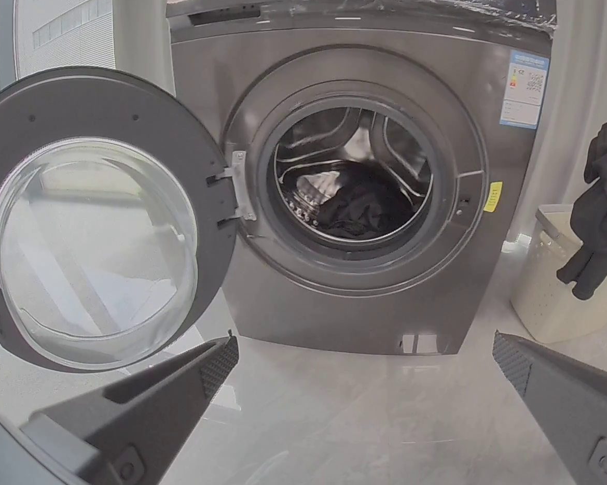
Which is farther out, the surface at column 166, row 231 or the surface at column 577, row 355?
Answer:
The surface at column 577, row 355.
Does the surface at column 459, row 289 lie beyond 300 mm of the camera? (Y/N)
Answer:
Y.
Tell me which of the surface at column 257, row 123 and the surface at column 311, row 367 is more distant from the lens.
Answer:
The surface at column 311, row 367.
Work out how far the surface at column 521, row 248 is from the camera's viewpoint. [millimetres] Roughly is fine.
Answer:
About 946 mm.
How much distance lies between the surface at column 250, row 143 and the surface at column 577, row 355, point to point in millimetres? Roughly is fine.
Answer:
About 1020 mm.
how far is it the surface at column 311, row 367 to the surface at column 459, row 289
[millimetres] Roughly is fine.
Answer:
About 419 mm.
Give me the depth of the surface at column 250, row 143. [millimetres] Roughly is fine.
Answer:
About 427 mm.
